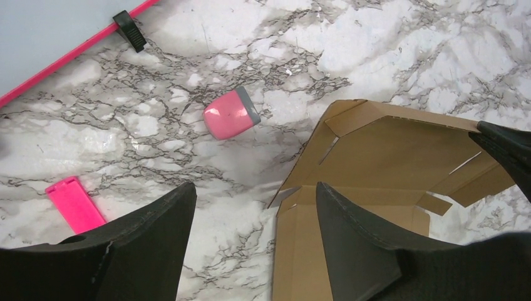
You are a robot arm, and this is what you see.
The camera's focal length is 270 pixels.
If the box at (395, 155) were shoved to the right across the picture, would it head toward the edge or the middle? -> the edge
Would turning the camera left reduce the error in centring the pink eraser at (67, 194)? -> yes
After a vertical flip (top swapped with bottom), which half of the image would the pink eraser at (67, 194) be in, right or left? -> left
